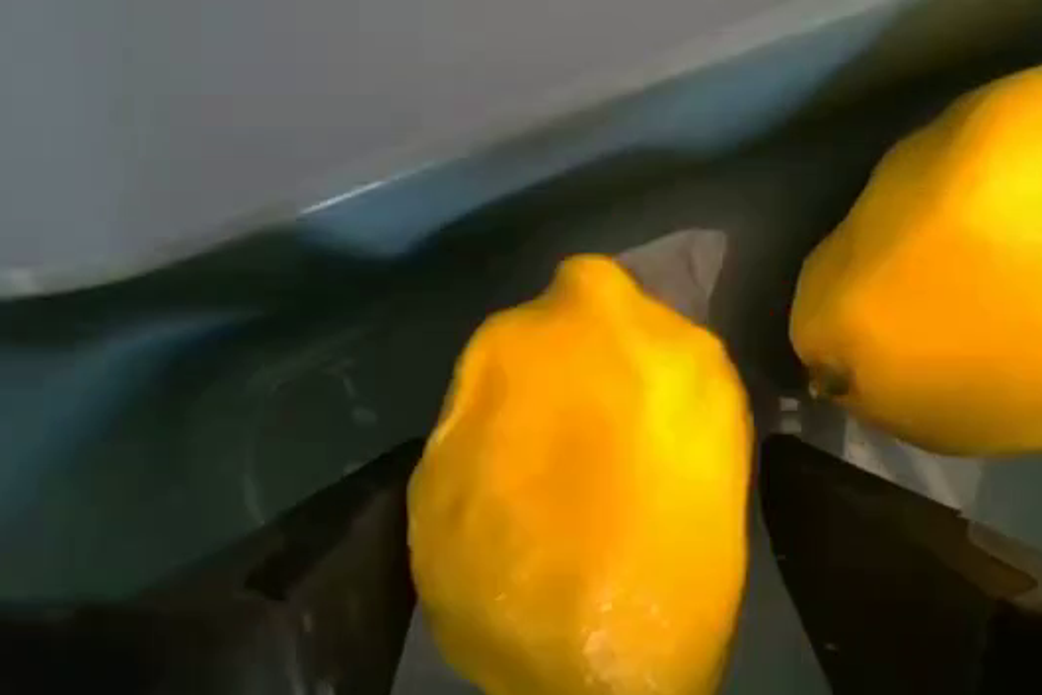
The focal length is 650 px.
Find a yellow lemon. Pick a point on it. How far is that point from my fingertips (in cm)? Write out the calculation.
Where the fingertips would meet: at (609, 465), depth ≈ 10.9 cm
Yellow lemon: at (579, 492), depth ≈ 7.7 cm
Forward = object depth − fingertip depth = 7.7 − 10.9 = -3.2 cm
Right of the fingertips ≈ -0.7 cm
Down from the fingertips ≈ -0.2 cm
Straight-line distance = √(forward² + right² + down²) = √((-3.2)² + (-0.7)² + (-0.2)²) = 3.3 cm
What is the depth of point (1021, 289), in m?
0.080
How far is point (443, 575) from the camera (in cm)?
7.8
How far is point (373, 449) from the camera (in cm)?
12.4
